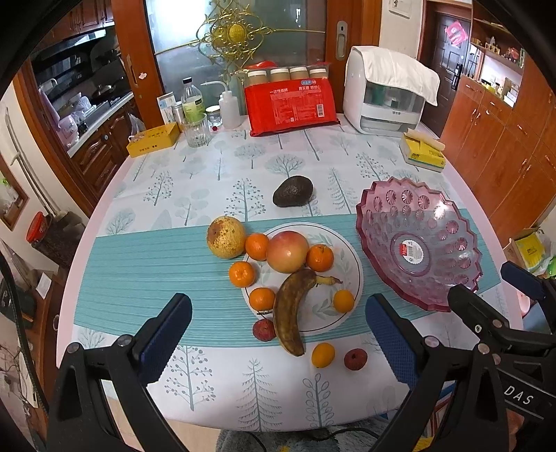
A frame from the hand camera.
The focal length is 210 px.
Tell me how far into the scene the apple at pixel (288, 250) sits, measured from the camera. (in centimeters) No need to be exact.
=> 31 centimeters
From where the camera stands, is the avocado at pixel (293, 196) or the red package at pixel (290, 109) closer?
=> the avocado
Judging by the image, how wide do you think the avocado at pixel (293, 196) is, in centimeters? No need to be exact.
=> 7 centimeters
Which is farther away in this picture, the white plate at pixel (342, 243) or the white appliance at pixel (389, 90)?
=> the white appliance
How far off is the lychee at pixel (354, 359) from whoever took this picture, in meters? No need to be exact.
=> 0.24 meters
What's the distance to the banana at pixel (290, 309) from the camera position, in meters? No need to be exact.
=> 0.27 meters
